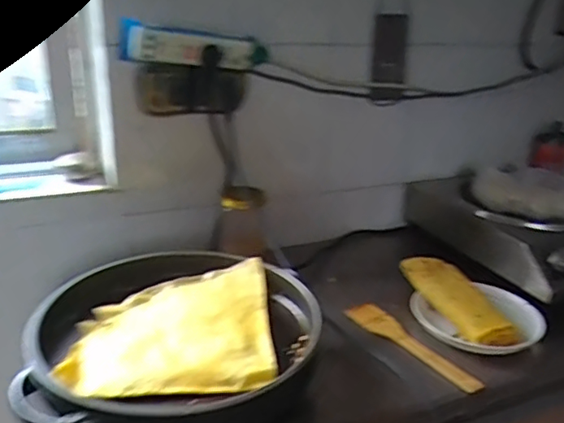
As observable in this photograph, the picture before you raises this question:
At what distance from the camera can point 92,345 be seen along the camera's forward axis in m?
0.692

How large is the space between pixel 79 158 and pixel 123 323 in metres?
0.406

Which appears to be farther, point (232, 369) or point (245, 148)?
point (245, 148)

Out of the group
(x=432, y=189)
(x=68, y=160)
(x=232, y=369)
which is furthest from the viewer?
(x=432, y=189)

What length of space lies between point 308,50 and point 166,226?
1.563 ft

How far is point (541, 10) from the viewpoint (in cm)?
98.9

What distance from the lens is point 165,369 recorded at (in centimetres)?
65.7

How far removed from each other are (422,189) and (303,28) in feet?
1.361

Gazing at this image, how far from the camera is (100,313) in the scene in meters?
0.750

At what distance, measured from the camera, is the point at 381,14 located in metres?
1.059

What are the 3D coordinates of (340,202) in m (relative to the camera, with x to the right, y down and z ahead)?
(0.133, -0.020, 1.276)

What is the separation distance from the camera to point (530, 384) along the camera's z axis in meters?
0.847

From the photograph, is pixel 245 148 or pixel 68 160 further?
pixel 245 148

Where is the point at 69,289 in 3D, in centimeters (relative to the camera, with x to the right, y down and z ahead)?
(-29.3, 10.8, 76.8)

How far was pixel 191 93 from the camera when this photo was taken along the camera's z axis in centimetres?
94.5

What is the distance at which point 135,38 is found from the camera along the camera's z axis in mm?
876

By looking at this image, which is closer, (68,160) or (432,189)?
(68,160)

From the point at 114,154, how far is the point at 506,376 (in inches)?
28.49

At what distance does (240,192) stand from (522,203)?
571mm

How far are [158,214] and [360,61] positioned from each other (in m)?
0.503

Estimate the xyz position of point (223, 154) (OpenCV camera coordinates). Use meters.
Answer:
(-0.105, -0.102, 1.007)

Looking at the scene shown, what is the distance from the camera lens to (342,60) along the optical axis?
115.1cm

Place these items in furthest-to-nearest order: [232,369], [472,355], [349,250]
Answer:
[349,250] > [472,355] > [232,369]
